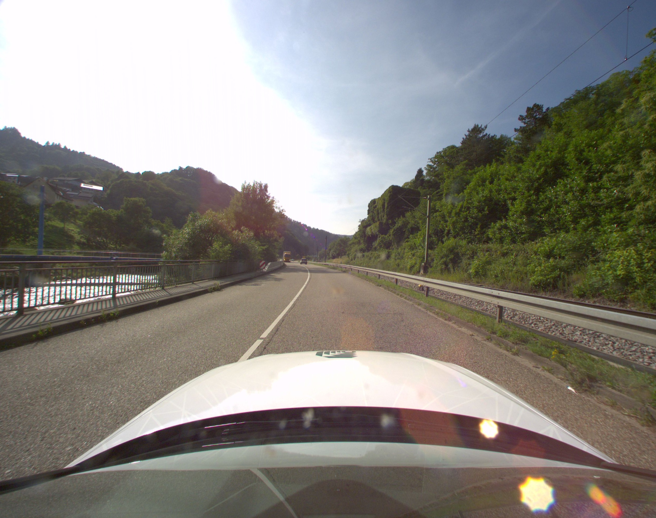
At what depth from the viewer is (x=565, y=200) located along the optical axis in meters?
14.4

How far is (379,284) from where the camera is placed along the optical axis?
546 inches

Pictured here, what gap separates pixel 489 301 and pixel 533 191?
15204mm

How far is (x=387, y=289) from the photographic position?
1215cm

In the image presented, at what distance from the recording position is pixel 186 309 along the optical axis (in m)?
7.41

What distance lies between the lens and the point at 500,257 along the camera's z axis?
1490cm

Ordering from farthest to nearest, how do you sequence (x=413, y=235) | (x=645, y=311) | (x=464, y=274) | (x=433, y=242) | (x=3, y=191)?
(x=3, y=191) > (x=413, y=235) > (x=433, y=242) > (x=464, y=274) > (x=645, y=311)

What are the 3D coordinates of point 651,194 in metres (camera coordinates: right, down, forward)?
(12.77, -2.48, 9.83)

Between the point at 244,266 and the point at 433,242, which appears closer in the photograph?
the point at 244,266

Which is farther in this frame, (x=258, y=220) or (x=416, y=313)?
(x=258, y=220)

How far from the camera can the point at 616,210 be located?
1165 centimetres

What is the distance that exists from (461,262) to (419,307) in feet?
43.3

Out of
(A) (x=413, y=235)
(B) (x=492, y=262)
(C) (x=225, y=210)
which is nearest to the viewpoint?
(B) (x=492, y=262)

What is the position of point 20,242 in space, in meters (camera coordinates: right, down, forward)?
(-76.93, -3.58, 60.45)

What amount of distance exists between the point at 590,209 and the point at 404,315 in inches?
539

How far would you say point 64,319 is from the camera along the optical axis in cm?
539

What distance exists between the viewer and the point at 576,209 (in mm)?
13383

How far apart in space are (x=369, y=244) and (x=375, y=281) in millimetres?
47567

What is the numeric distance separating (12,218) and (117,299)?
268ft

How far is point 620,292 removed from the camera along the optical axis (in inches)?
324

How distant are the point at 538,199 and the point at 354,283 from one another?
13044 mm

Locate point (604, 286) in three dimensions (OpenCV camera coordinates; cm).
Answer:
(959, 100, 866)

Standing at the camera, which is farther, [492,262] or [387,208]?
[387,208]
